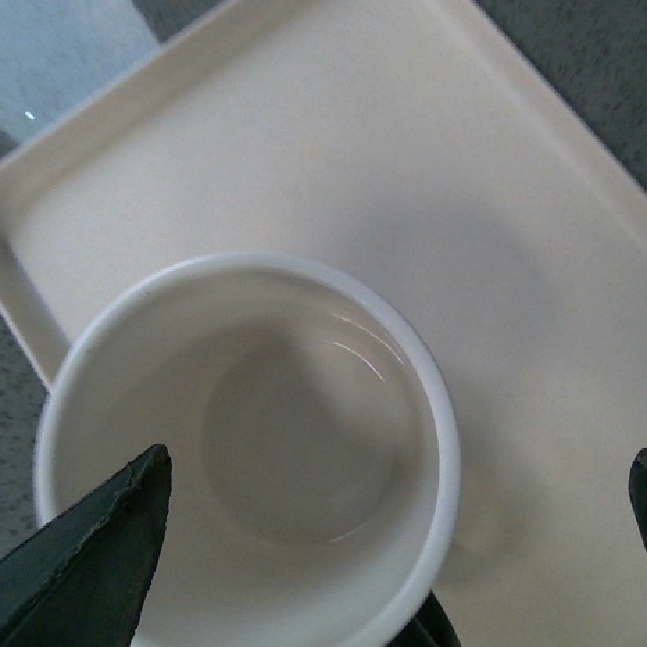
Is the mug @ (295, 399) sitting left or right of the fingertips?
Left
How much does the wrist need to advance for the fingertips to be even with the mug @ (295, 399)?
10 centimeters
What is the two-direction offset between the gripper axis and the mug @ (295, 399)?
3 centimeters to the left; 6 centimeters down
